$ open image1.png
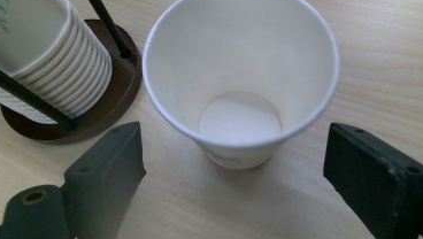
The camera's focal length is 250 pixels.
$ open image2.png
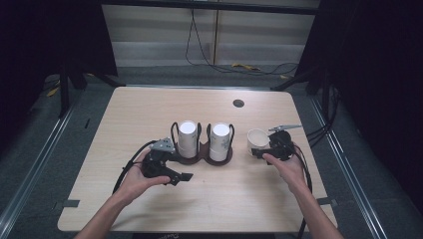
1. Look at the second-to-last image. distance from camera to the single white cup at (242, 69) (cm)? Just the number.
15.4
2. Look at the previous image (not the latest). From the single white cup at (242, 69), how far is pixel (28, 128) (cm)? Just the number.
15.0
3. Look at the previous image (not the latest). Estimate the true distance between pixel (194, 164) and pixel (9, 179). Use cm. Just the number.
12.7
